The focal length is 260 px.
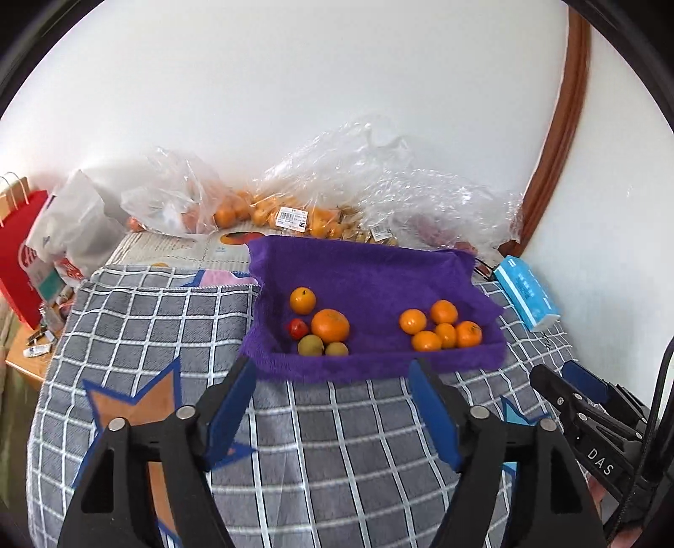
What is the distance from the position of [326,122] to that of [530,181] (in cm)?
58.3

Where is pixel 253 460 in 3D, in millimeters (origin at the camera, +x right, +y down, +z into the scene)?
(-67, 143, 180)

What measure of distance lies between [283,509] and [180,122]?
0.595 meters

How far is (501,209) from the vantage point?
48.7 centimetres

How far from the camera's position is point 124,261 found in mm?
310

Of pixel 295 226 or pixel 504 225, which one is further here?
pixel 504 225

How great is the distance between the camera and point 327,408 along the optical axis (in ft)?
0.777

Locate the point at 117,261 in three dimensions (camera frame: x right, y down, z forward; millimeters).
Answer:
(-344, -50, 308)

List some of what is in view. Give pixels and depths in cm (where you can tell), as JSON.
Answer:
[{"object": "blue tissue pack", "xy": [526, 295], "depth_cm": 38.8}, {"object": "red fruit", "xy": [297, 328], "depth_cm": 27.2}, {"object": "grey checked cloth", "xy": [168, 329], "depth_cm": 25.7}, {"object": "purple towel-lined tray", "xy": [371, 269], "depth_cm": 40.5}, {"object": "red paper bag", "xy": [21, 252]}]

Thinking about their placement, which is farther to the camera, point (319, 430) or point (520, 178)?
point (520, 178)

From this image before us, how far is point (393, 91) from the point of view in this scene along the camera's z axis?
0.376m

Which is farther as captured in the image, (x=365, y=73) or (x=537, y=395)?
(x=365, y=73)

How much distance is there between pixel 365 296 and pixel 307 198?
0.204m

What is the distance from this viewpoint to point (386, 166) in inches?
17.34

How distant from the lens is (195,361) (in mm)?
237

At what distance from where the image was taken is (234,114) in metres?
0.370

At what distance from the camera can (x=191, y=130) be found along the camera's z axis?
1.215 feet

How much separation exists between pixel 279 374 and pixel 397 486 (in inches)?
6.17
